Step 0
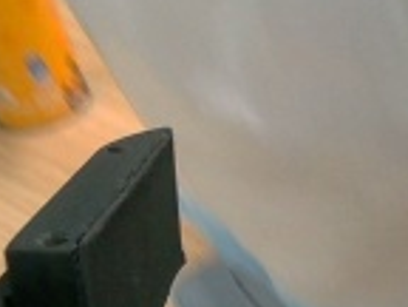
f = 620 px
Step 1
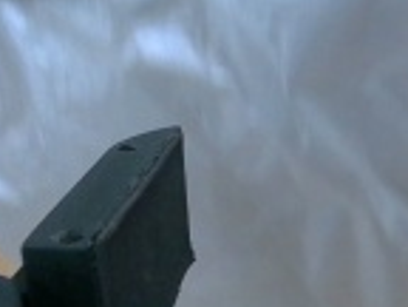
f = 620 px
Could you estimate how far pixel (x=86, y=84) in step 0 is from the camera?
The scene depth at pixel (x=86, y=84) in step 0 is 47.9 cm.

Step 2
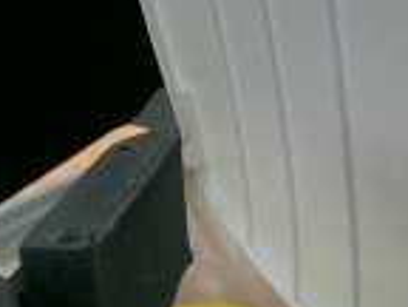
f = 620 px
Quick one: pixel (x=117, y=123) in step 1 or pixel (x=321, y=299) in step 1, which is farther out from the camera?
Of pixel (x=321, y=299) in step 1 and pixel (x=117, y=123) in step 1, the one with the larger depth is pixel (x=321, y=299) in step 1.

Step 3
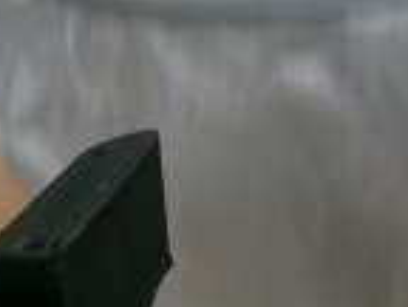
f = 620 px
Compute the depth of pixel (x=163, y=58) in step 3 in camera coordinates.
The camera's distance to pixel (x=163, y=58) in step 3 comes out to 13.7 cm.

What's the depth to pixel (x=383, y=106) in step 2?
Pixel (x=383, y=106) in step 2 appears at a camera distance of 12.7 cm.

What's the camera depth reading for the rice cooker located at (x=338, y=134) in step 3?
Along the camera's viewing axis, the rice cooker located at (x=338, y=134) in step 3 is 13.0 cm out.

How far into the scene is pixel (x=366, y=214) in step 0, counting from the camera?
The scene depth at pixel (x=366, y=214) in step 0 is 14.3 cm.

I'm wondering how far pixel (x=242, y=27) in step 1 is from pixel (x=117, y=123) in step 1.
The estimated distance from pixel (x=242, y=27) in step 1 to pixel (x=117, y=123) in step 1 is 3.5 cm.

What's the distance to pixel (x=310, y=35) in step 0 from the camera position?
Pixel (x=310, y=35) in step 0 is at a depth of 11.4 cm.

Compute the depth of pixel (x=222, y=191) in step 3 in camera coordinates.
Pixel (x=222, y=191) in step 3 is at a depth of 14.1 cm.

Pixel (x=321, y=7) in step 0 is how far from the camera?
Seen from the camera, pixel (x=321, y=7) in step 0 lies at a depth of 11.1 cm.

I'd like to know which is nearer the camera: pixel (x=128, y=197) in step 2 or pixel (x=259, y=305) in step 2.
Of pixel (x=128, y=197) in step 2 and pixel (x=259, y=305) in step 2, the camera is closer to pixel (x=128, y=197) in step 2.

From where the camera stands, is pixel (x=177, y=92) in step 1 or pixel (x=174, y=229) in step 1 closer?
Of pixel (x=177, y=92) in step 1 and pixel (x=174, y=229) in step 1, the lower depth value goes to pixel (x=174, y=229) in step 1.

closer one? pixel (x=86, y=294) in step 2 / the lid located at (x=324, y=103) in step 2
Comparing how far pixel (x=86, y=294) in step 2 and the lid located at (x=324, y=103) in step 2 are from the camera, the nearer is pixel (x=86, y=294) in step 2.

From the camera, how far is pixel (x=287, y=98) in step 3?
Pixel (x=287, y=98) in step 3 lies at roughly 12.9 cm from the camera.

